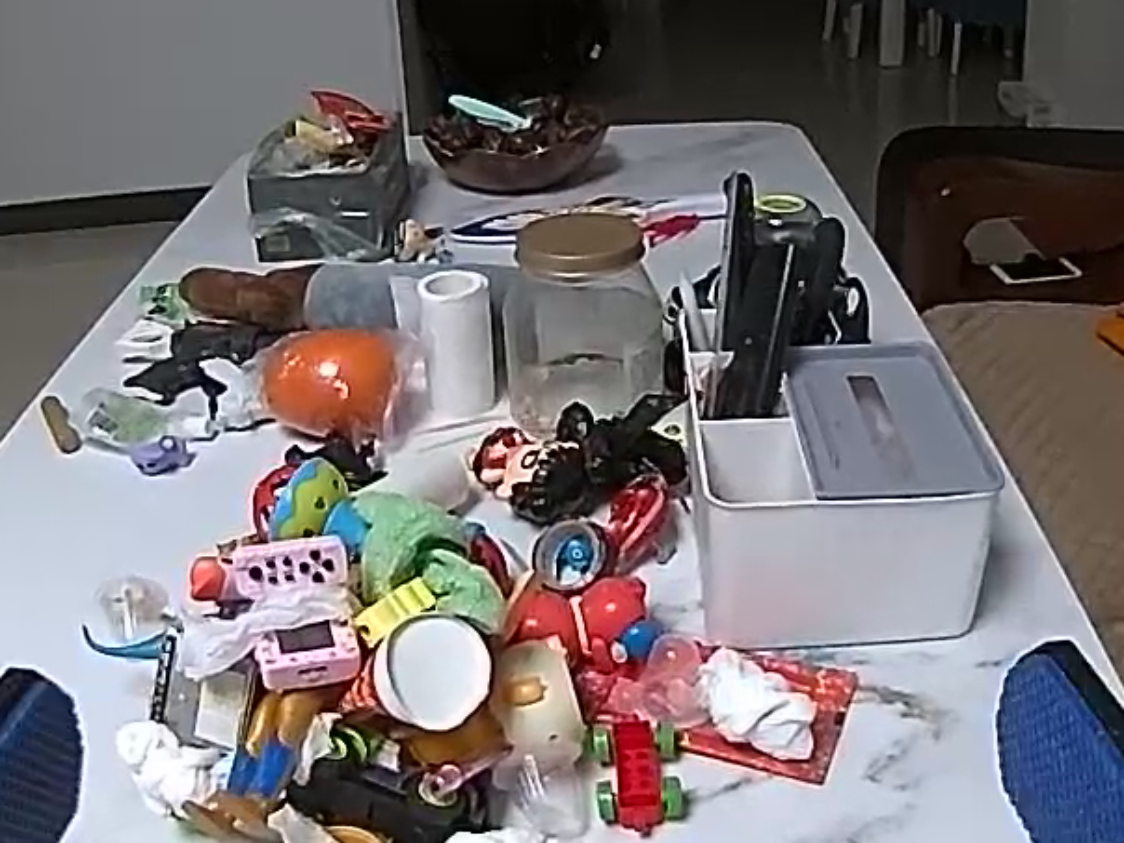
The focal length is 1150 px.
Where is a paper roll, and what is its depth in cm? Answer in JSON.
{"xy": [451, 302], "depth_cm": 84.2}
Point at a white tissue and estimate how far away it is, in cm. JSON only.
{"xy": [750, 706], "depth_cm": 53.6}
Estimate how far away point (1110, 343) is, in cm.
165.4
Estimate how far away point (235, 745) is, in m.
0.50
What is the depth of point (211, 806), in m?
0.47
